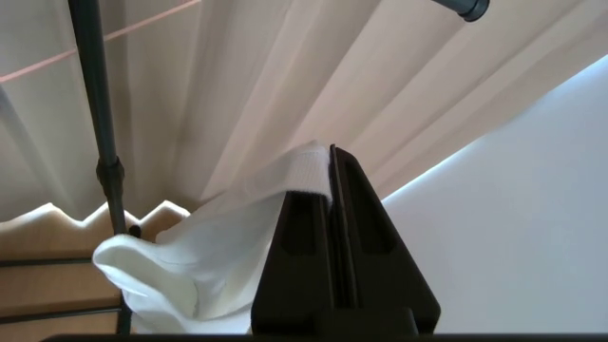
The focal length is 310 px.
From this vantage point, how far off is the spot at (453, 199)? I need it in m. 1.090 metres.
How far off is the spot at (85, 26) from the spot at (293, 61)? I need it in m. 0.436 metres.
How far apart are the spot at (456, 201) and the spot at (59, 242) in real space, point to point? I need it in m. 1.385 metres.
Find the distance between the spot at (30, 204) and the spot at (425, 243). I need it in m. 1.401 metres.
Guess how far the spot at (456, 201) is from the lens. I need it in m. 1.081 metres.
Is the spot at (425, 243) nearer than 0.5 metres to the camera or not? No.
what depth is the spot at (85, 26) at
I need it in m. 0.242 metres.
